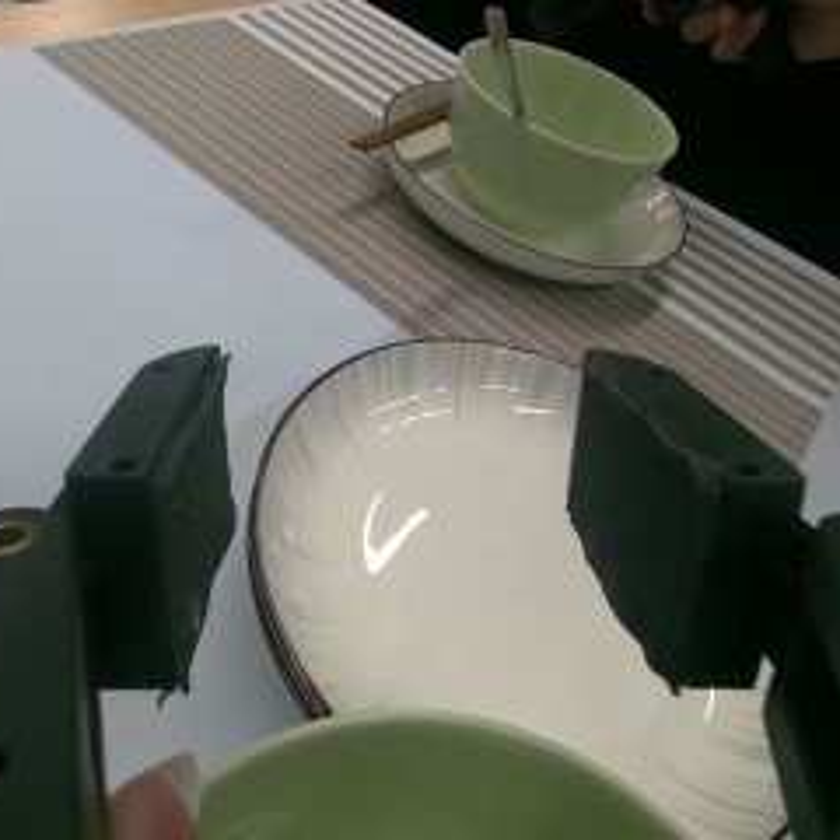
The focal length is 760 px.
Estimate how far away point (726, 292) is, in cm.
45.0
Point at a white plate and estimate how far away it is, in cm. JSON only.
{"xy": [617, 246], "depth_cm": 41.7}
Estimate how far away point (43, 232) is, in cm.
32.3
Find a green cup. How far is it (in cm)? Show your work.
Location: (551, 169)
Edges: (454, 96), (636, 187)
Size in the image = √((636 − 454)² + (187 − 96)²) = 203 px
Actual size ≈ 10.1 cm
Depth = focal length × actual size / size in the image = 760 × 10.1 / 203 = 37.8 cm
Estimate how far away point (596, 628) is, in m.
0.249
